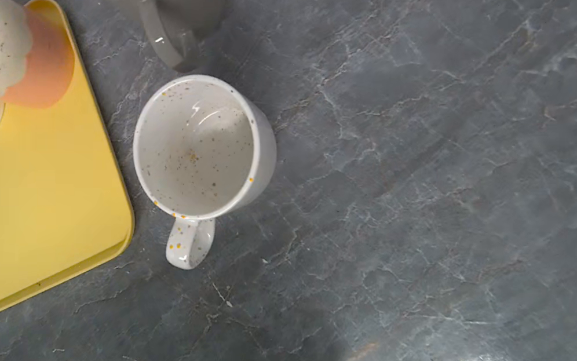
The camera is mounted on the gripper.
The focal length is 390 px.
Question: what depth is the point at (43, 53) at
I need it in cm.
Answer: 31.1 cm

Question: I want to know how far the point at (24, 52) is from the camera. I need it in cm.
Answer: 29.1 cm

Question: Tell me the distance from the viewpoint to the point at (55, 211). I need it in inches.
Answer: 14.2 in

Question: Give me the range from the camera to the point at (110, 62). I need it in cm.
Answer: 35.4 cm

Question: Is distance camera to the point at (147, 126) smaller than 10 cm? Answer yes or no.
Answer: No

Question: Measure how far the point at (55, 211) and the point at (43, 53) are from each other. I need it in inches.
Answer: 5.9 in

